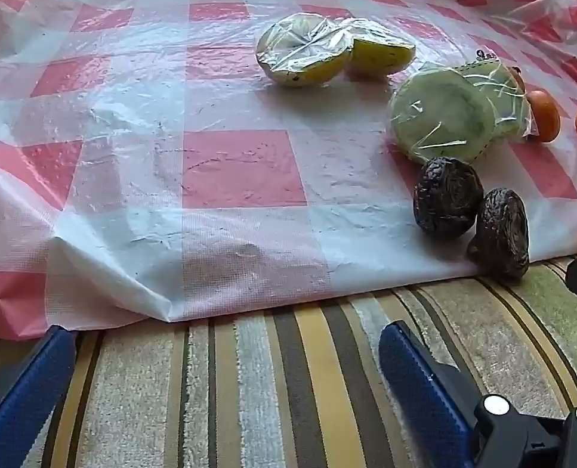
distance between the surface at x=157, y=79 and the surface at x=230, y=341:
18.1 cm
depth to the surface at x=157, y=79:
21.7 cm
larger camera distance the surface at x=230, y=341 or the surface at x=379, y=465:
the surface at x=230, y=341
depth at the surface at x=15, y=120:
17.8 cm
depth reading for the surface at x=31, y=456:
7.9 cm
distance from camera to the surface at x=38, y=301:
10.4 cm
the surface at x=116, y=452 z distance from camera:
8.9 cm
